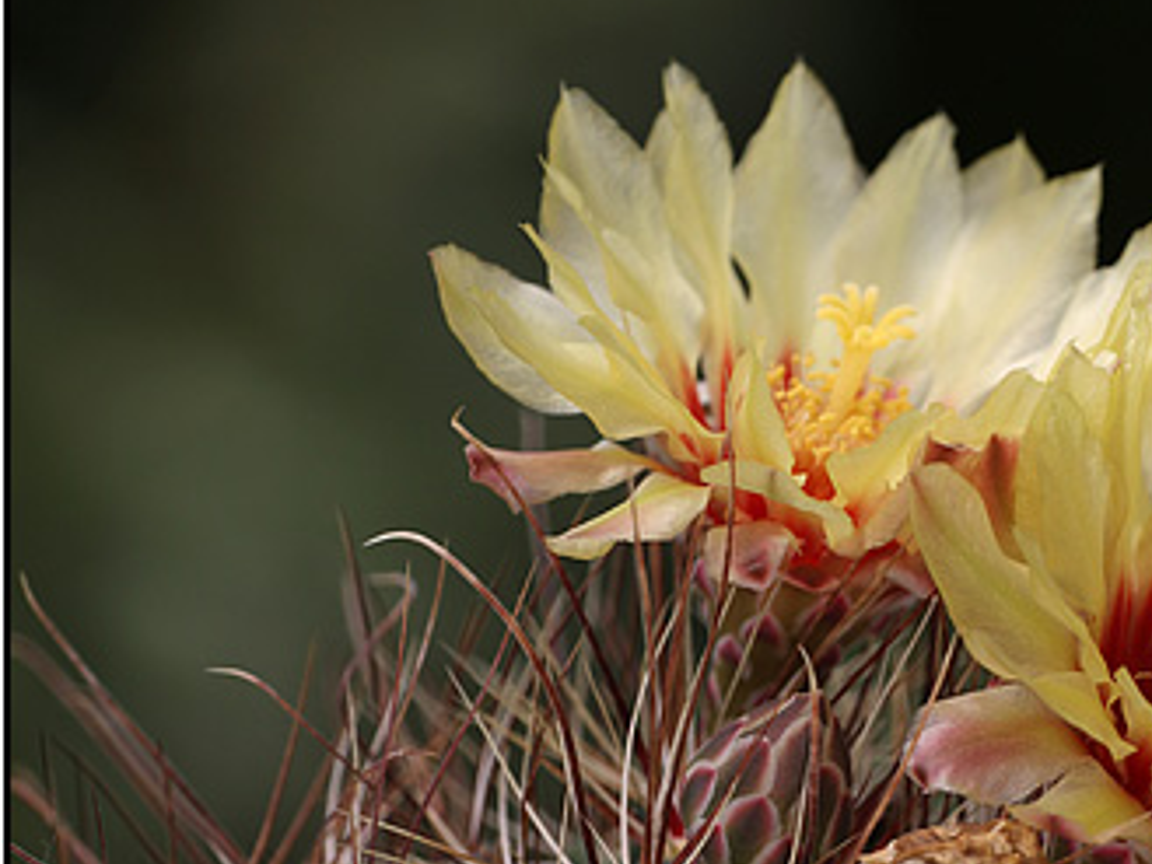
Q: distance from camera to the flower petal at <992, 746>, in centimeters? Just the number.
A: 28.6
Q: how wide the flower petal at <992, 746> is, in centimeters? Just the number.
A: 0.9
